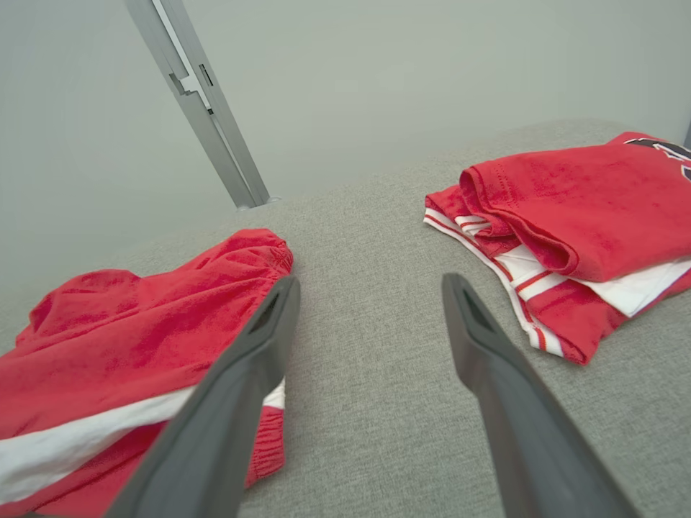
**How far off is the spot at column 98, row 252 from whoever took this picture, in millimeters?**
About 780 mm.

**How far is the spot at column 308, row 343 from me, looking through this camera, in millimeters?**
The spot at column 308, row 343 sits about 239 mm away.

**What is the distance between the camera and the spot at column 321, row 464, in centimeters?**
Depth: 18.1 cm.

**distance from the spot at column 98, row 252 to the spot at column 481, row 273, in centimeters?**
Close to 82.6 cm.

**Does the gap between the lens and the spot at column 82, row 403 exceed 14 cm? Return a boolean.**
True

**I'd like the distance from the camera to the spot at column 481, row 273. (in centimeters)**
Around 24.6 cm.

